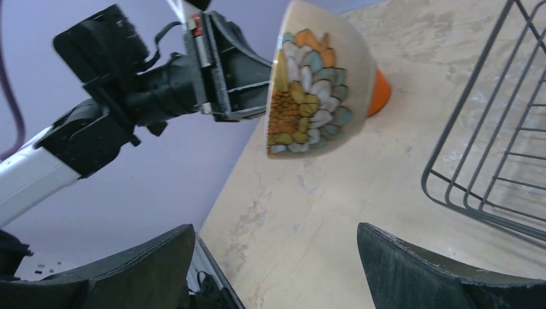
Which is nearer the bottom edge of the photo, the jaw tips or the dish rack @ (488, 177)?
The jaw tips.

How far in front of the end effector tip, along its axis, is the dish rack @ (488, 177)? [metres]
Approx. 0.134 metres.

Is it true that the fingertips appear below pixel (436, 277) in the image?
No.

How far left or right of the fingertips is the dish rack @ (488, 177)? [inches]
9.7 inches right.

